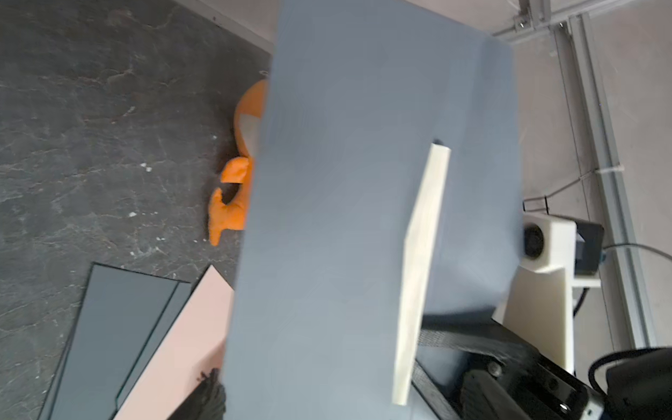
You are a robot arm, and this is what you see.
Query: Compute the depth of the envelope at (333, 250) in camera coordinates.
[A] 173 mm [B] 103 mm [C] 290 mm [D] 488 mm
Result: A
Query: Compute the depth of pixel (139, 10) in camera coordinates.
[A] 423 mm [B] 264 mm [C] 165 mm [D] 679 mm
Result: A
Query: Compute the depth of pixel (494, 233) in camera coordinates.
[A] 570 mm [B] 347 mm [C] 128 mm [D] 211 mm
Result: D
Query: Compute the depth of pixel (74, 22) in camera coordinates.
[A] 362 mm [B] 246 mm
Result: A
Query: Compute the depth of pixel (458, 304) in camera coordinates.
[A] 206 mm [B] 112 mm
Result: A
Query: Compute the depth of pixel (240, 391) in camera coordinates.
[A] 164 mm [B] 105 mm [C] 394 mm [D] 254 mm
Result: A
